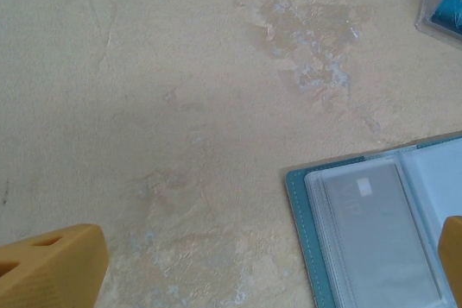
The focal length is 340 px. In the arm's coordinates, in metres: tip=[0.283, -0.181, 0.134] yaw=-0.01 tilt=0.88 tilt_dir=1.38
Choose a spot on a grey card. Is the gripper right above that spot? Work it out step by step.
Grey card: pixel (373, 230)
Spot straight below the gripper: (226, 244)
Offset right in the picture ≈ 0.089 m
Offset up in the picture ≈ 0.008 m
Picture right, in the arm's axes = (cos(yaw), sin(yaw)) = (cos(-0.01), sin(-0.01)) = (1.000, -0.010)
Picture up, in the arm's axes = (-sin(yaw), cos(yaw)) = (0.010, 1.000)
Move = offset right × picture right + offset up × picture up = 0.089 × (1.000, -0.010) + 0.008 × (0.010, 1.000) = (0.089, 0.007) m
Target = tip + move = (0.283, -0.181) + (0.089, 0.007) = (0.372, -0.174) m
Length of the move = √(0.089² + 0.007²) = 0.089 m
Lined up (within 0.02 m)? 0.089 ≥ 0.02, so no
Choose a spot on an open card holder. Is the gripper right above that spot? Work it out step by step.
Open card holder: pixel (295, 192)
Spot straight below the gripper: (226, 244)
Offset right in the picture ≈ 0.042 m
Offset up in the picture ≈ 0.031 m
Picture right, in the arm's axes = (cos(yaw), sin(yaw)) = (cos(-0.01), sin(-0.01)) = (1.000, -0.010)
Picture up, in the arm's axes = (-sin(yaw), cos(yaw)) = (0.010, 1.000)
Move = offset right × picture right + offset up × picture up = 0.042 × (1.000, -0.010) + 0.031 × (0.010, 1.000) = (0.042, 0.031) m
Target = tip + move = (0.283, -0.181) + (0.042, 0.031) = (0.325, -0.150) m
Length of the move = √(0.042² + 0.031²) = 0.052 m
Lined up (within 0.02 m)? 0.052 ≥ 0.02, so no
